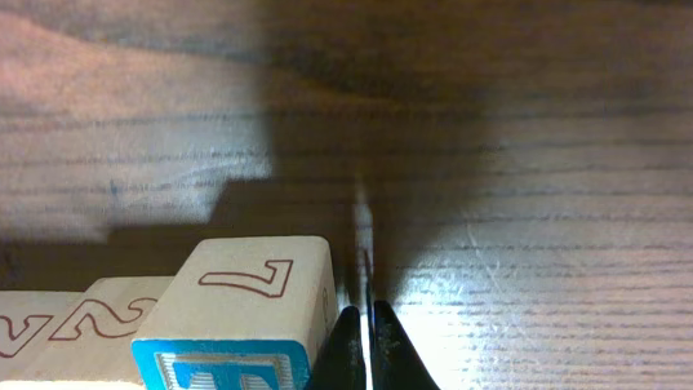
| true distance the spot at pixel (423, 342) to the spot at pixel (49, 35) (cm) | 10 |
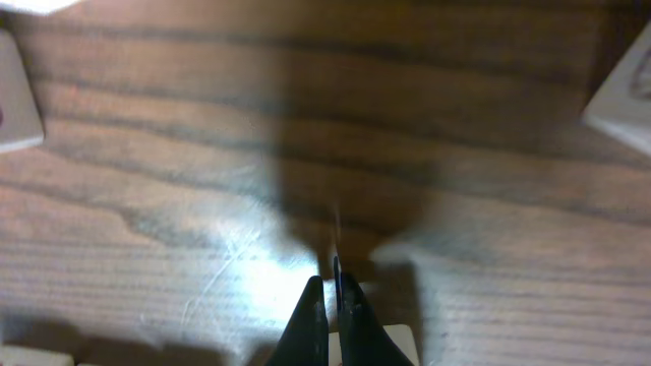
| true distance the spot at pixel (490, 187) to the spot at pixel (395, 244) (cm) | 3 |
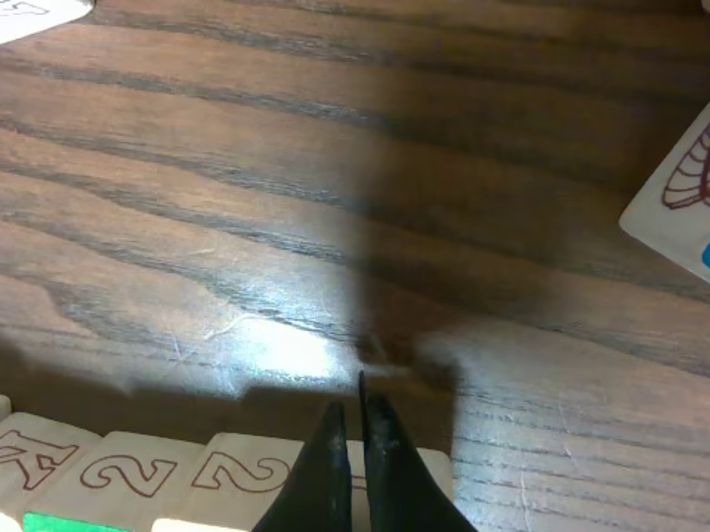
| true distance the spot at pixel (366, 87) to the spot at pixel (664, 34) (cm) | 6 |
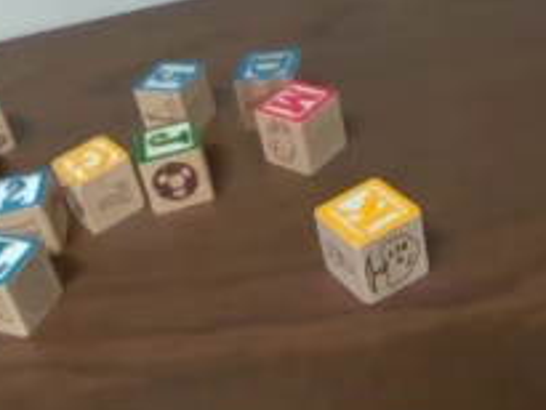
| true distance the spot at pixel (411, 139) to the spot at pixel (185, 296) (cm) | 14 |
